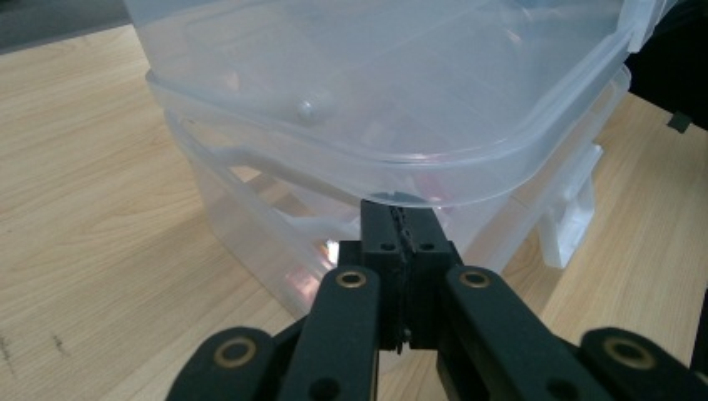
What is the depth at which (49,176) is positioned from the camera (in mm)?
269

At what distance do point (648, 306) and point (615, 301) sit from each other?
1.11 inches

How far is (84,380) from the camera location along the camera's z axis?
19.6 cm

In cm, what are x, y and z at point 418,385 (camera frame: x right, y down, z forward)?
(3.9, 11.3, 22.1)

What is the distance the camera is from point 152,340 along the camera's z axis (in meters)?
0.214

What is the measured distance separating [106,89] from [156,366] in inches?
10.40

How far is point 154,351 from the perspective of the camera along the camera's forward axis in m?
0.210

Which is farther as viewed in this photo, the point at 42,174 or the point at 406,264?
the point at 42,174

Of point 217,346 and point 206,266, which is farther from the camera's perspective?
point 206,266

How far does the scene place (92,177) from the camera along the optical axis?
275mm

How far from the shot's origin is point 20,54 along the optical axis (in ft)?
1.128

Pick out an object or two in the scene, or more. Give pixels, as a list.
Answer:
- lid [418,92]

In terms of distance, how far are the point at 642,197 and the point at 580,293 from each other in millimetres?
160

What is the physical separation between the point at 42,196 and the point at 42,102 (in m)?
0.108

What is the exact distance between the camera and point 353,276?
7.6cm

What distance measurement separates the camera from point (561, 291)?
0.280 metres

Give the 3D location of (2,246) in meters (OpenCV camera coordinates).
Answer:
(-0.226, 0.029, 0.232)

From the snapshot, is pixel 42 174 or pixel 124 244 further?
pixel 42 174
